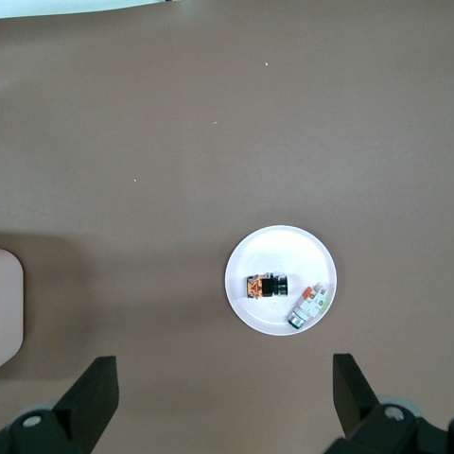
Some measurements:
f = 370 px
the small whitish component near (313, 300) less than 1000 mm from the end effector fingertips Yes.
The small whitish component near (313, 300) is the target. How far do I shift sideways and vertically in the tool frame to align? 119 mm to the right / 105 mm down.
